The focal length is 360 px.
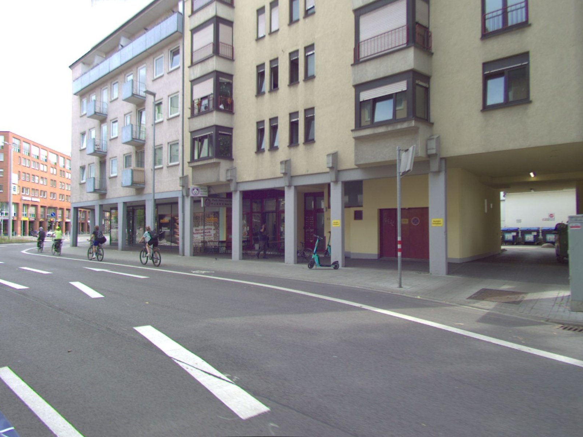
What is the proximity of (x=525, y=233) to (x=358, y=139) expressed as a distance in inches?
978

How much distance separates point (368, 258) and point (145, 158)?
51.2ft

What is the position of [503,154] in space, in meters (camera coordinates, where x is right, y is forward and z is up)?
(6.42, 11.56, 1.88)

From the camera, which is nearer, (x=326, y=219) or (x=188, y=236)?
(x=326, y=219)

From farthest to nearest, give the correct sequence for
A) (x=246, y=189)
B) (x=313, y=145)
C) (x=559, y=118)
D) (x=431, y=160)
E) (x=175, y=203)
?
(x=175, y=203) > (x=246, y=189) > (x=313, y=145) > (x=431, y=160) > (x=559, y=118)

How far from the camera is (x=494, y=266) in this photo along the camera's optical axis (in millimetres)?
13503

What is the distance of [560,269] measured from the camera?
12.4 metres

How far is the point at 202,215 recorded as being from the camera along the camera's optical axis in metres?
24.1

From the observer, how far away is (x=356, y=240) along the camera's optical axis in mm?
16527

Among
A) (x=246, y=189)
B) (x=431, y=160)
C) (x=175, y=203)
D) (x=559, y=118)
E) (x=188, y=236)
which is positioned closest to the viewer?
(x=559, y=118)

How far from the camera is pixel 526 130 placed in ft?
35.1

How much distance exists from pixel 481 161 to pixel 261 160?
881 cm

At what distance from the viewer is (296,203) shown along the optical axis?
51.6 feet

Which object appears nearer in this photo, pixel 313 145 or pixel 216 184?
pixel 313 145

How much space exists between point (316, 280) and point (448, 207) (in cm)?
486

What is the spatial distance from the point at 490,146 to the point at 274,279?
7.69 m

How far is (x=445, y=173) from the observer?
1205cm

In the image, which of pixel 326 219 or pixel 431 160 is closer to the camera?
pixel 431 160

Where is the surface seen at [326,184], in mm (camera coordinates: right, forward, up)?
(1384, 14662, 1333)

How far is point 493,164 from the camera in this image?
13283 millimetres

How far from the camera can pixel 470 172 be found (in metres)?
15.0

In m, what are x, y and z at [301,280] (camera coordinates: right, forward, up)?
(0.30, 11.84, -1.95)

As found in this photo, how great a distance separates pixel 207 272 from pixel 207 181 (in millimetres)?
5518
